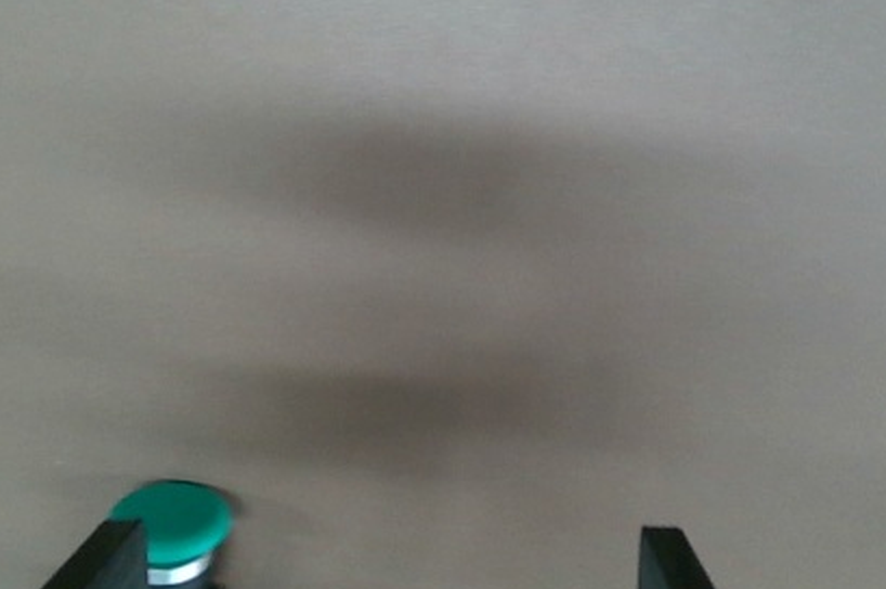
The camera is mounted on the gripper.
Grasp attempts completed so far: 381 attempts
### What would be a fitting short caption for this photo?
Green-topped object on a plain surface

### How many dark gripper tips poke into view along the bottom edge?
Two

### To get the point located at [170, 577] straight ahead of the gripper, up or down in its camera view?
Direction: down.

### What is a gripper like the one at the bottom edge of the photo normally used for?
Grasping and picking things up

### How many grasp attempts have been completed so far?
So far, 381 grasp attempts have been completed.

